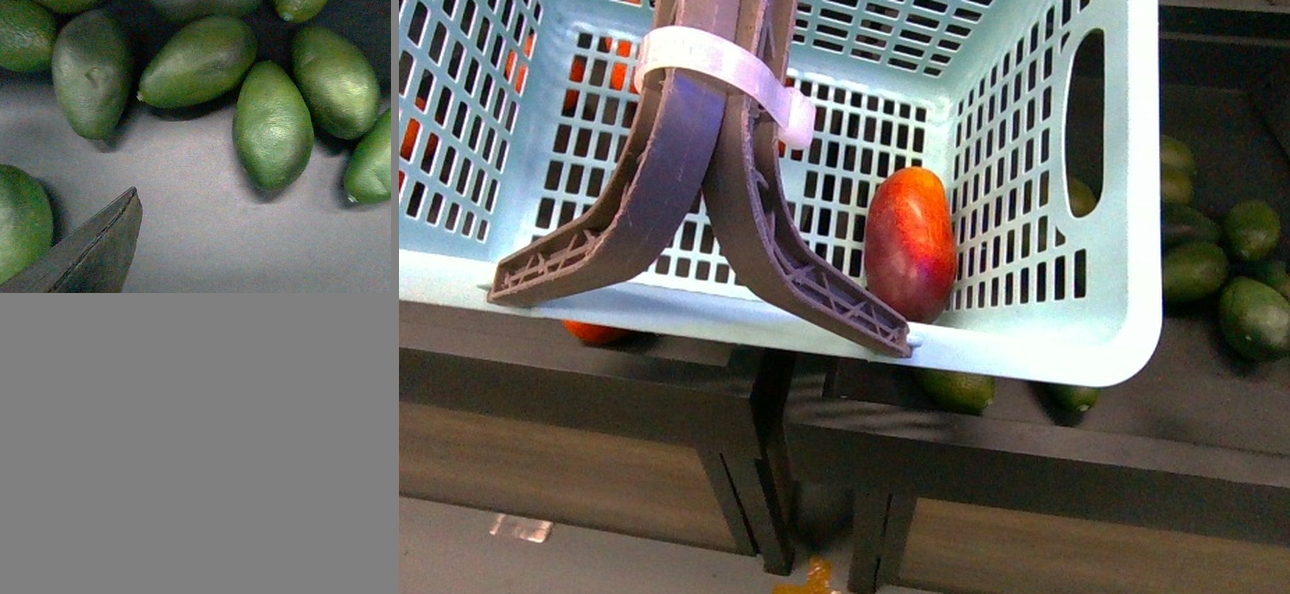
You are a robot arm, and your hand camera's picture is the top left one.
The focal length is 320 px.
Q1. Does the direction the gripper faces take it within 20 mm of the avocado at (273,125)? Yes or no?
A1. no

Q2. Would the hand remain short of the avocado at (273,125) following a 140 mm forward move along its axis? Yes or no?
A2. no

